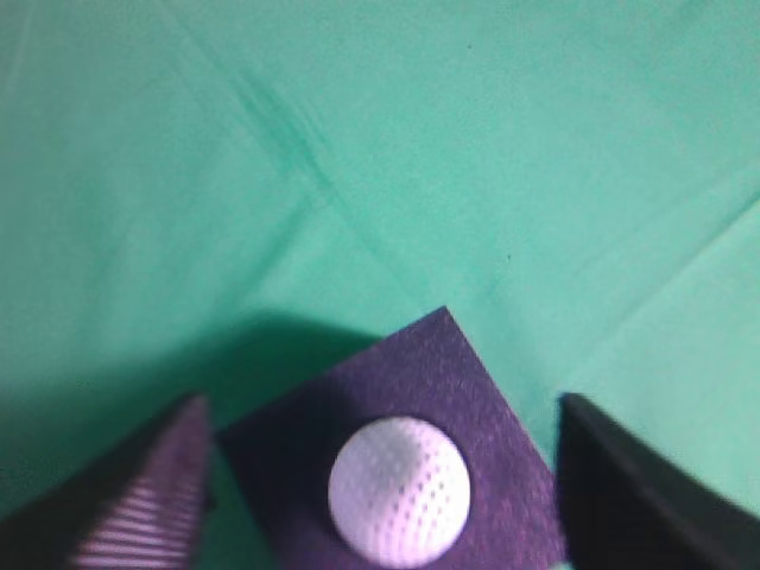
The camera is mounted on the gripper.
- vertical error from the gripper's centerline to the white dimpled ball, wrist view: 4.4 cm down
